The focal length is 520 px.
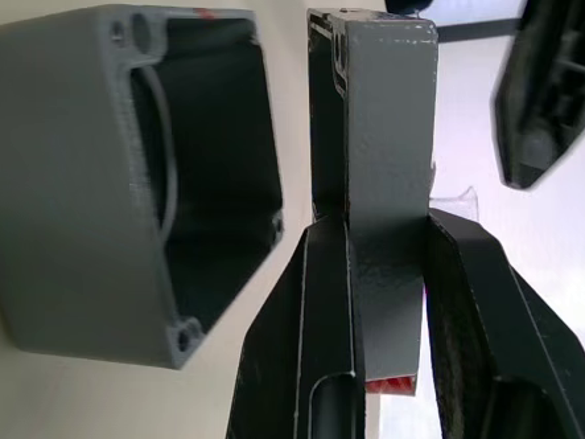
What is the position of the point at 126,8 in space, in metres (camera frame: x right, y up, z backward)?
(-0.029, 0.037, -0.090)

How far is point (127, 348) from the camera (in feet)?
0.35

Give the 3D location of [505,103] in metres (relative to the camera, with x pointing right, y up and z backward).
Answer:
(0.062, 0.034, -0.149)

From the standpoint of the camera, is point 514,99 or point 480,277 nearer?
point 480,277

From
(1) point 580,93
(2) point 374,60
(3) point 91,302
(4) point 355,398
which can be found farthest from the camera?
(1) point 580,93

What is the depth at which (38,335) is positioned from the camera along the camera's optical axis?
0.369 feet

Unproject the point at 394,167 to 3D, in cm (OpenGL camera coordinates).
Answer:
(1.7, 0.9, -8.8)

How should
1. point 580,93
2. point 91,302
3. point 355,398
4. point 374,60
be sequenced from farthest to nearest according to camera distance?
point 580,93 > point 91,302 > point 374,60 > point 355,398

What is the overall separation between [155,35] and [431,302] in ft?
0.23

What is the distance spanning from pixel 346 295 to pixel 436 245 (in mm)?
24

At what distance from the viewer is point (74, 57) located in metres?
0.09

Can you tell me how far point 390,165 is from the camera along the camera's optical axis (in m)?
0.09

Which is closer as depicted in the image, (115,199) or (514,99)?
(115,199)

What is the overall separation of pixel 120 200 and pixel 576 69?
0.411ft

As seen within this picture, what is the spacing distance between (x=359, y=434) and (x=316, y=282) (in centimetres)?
2.0

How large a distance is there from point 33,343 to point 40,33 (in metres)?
0.07

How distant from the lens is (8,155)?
9.9 centimetres

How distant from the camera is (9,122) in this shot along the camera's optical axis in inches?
3.80

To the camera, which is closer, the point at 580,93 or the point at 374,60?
the point at 374,60

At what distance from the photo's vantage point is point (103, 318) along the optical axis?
10.6cm

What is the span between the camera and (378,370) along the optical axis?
0.338 ft

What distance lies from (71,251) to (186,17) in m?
0.05

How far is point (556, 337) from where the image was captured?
2.46 inches
